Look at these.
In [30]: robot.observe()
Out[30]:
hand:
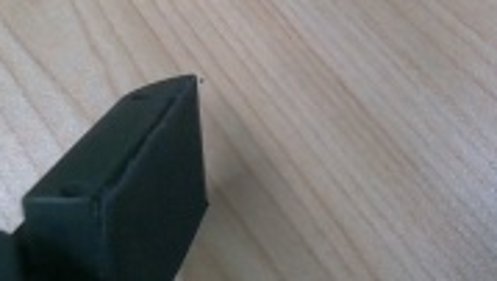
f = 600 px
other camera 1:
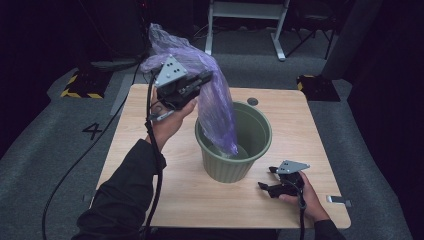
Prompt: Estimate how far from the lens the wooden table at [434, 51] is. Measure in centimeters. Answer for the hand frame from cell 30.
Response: 11.3 centimeters

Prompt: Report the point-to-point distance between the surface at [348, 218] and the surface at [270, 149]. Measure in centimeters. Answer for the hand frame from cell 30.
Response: 1.9 centimeters

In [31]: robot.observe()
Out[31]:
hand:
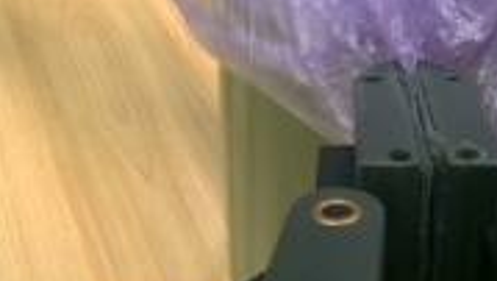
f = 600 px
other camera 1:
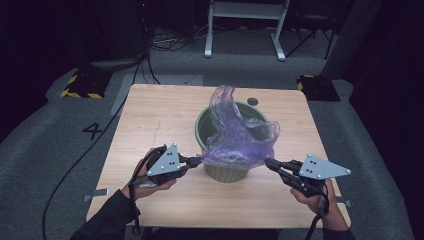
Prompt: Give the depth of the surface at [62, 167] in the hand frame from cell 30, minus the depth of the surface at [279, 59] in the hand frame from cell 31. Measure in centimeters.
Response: -5.5 centimeters

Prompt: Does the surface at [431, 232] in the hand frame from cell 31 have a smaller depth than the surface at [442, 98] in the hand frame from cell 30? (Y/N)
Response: Y

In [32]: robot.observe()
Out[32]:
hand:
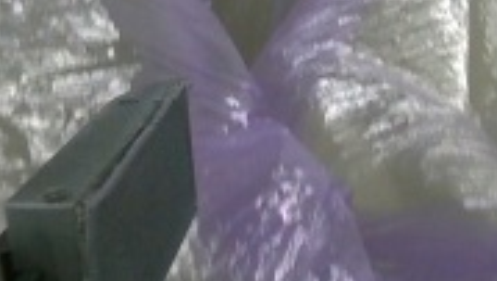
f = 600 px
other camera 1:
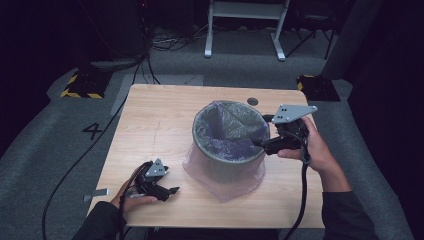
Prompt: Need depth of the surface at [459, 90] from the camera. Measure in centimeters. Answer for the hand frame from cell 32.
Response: 16.4 centimeters

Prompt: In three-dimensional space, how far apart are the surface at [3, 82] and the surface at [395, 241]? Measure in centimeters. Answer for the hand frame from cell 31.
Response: 36.9 centimeters

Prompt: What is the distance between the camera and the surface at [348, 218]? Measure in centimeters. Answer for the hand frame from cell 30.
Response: 10.3 centimeters

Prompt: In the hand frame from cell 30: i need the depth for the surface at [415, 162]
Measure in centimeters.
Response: 10.5 centimeters

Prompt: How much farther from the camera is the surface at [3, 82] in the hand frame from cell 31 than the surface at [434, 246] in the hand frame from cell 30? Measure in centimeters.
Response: 30.4 centimeters

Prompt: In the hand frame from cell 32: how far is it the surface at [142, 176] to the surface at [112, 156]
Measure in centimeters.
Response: 0.6 centimeters

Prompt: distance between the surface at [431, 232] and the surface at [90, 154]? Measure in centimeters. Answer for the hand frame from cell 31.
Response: 30.7 centimeters

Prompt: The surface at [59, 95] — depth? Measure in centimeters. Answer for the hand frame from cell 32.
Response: 14.8 centimeters

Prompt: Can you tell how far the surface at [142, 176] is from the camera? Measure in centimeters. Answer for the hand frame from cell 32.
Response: 8.2 centimeters

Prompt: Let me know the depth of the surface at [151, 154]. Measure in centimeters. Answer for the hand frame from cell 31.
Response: 36.7 centimeters

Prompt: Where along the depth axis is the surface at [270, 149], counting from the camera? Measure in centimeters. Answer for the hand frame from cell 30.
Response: 11.0 centimeters

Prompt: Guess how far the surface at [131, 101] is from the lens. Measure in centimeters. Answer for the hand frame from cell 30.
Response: 8.6 centimeters

